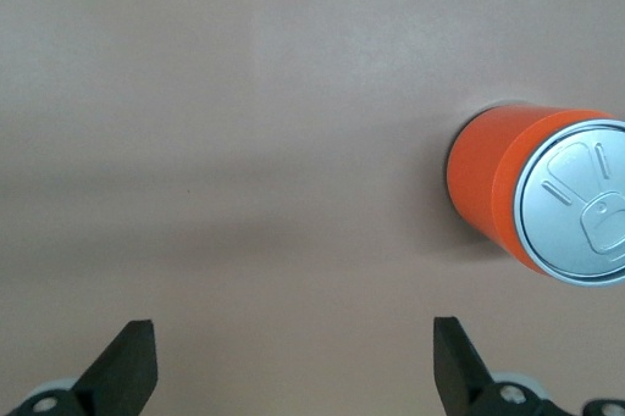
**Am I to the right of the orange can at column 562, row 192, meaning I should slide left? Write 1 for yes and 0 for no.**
0

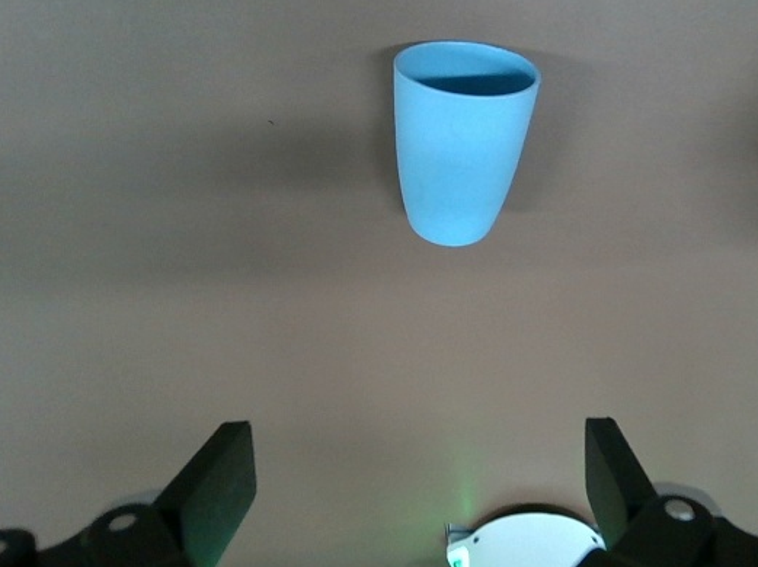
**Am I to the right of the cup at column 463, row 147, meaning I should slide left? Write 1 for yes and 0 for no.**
0

